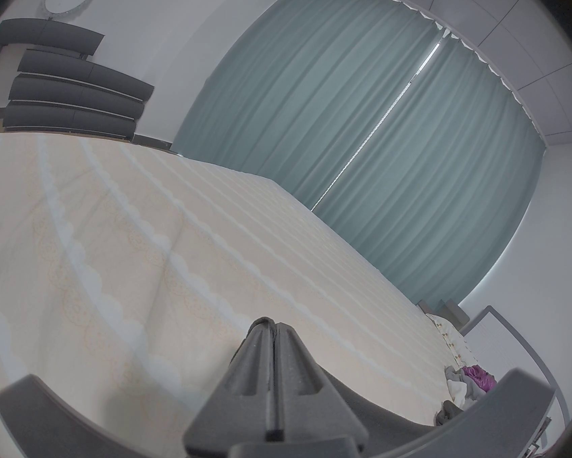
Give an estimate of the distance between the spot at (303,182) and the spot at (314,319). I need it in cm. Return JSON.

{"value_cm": 126.8}

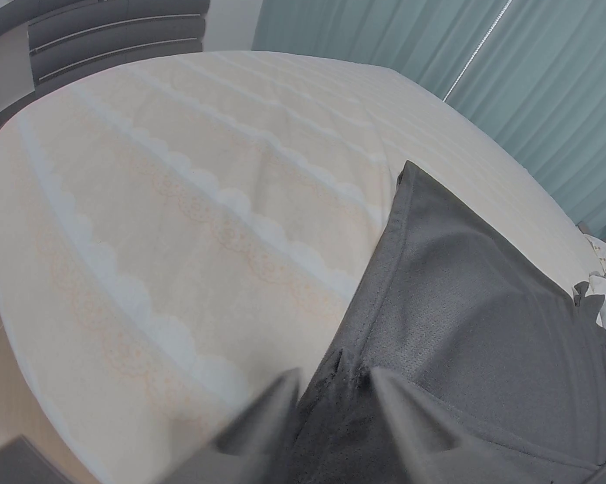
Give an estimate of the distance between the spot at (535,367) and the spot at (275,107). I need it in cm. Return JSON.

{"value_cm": 36.7}

